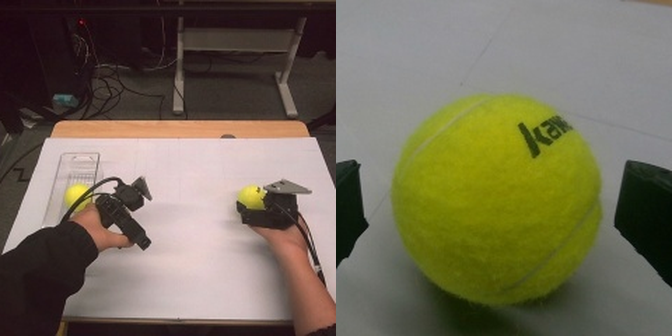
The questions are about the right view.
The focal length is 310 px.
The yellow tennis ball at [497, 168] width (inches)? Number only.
2.2
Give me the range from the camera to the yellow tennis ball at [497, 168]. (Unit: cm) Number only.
7.2
